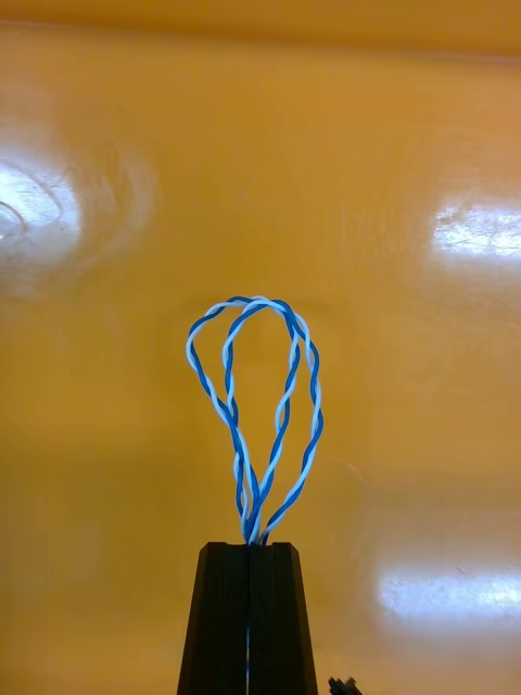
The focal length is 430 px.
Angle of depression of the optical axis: 77°
